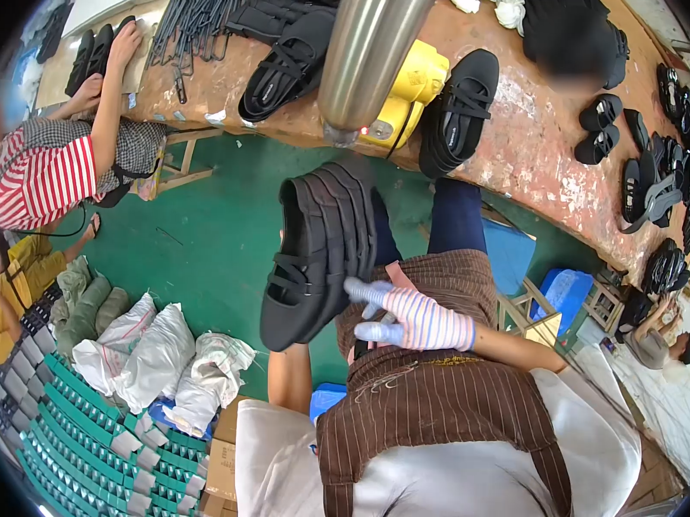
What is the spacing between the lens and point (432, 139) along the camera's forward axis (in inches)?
17.54

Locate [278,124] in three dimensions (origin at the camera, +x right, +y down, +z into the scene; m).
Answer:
(-0.136, -0.272, 0.477)

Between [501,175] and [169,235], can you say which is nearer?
[501,175]

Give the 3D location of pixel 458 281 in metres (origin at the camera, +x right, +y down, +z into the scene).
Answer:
(0.220, 0.045, 0.482)

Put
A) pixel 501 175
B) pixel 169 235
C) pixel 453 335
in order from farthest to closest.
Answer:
pixel 169 235 → pixel 501 175 → pixel 453 335

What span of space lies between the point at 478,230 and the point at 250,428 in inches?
25.01

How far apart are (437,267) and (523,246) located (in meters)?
0.503

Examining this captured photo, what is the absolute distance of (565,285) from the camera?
1.407 metres

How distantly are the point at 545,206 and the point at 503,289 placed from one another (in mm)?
358

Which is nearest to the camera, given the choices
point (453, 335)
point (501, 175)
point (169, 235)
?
point (453, 335)

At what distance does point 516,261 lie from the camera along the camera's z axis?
78.1 centimetres

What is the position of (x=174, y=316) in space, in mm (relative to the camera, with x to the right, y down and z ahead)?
(-1152, 383, 1482)

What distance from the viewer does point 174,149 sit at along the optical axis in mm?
1079

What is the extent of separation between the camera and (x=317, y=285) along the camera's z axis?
0.326 metres

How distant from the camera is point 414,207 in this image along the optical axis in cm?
128.2

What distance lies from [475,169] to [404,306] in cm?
41.6

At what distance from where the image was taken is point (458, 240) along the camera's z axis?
1.960ft

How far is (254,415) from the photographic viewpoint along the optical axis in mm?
288

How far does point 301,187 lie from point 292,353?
247 millimetres

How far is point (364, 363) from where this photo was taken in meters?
0.387

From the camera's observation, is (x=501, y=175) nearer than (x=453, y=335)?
No

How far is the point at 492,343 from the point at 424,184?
3.545 ft
